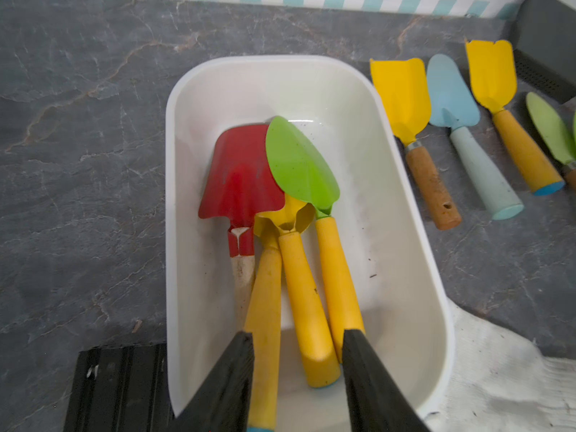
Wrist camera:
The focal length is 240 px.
Input: Assuming the gripper stays put, which way should the wooden handle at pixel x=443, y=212 be moved to align with it? Choose left or right.
A. right
B. left
Output: B. left
Input: Assuming the red shovel at pixel x=244, y=192 does not move, does the gripper need to slide leftward to line up with it?
A. No
B. Yes
Output: B. Yes
Input: Which 3D move takes the green shovel at pixel x=302, y=173 to the red shovel at pixel x=244, y=192, stated as camera left/right, up/down and forward/back distances?
A. 0.045 m left, 0.016 m down, 0.010 m back
B. 0.045 m right, 0.016 m down, 0.010 m back
Output: A. 0.045 m left, 0.016 m down, 0.010 m back
Input: Which is it in the photo: is the wooden handle to the left or to the right of the white storage box at pixel x=237, y=90?
A. left
B. right
Output: B. right
Input: Can you tell me whether the gripper should move up or down in the image to get closer to the white storage box at pixel x=237, y=90?
A. down
B. up
Output: B. up
Input: Should the white storage box at pixel x=237, y=90 go down or up in the frame in order to reach the wooden handle?
A. up
B. down
Output: B. down
